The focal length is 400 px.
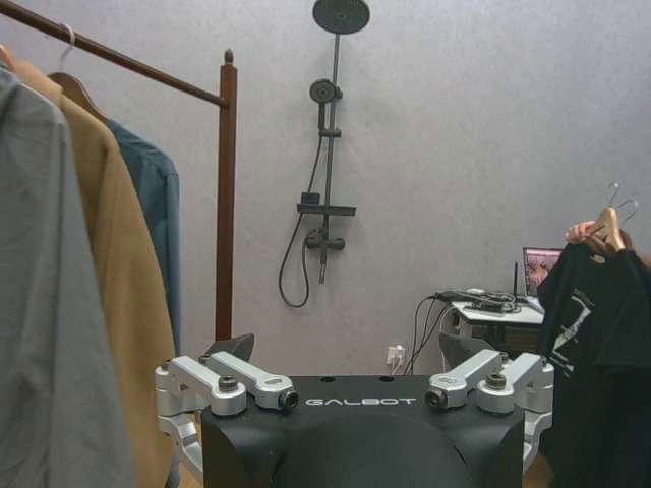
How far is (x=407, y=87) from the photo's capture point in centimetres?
188.7

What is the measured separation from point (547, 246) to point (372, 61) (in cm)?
122.5

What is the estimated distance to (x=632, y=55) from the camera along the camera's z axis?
1.844 metres

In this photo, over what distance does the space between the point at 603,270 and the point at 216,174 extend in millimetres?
1618

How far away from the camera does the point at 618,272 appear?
102.2 cm

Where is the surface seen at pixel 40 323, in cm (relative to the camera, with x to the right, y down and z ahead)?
(-34.0, 8.8, 47.2)

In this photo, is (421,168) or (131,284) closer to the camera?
(131,284)

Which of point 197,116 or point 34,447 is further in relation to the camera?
point 197,116

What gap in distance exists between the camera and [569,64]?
1855 mm

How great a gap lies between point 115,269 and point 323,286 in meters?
1.474

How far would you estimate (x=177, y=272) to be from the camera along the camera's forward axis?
2.247ft

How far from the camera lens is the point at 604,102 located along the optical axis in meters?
1.869

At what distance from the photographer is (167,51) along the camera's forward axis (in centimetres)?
190.2

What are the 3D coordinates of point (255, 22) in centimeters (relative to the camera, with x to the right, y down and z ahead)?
(-33.4, -107.1, 187.6)

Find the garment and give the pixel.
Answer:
[593, 342]

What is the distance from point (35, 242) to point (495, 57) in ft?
6.552

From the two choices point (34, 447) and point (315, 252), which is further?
point (315, 252)

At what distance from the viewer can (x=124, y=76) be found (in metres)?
1.912
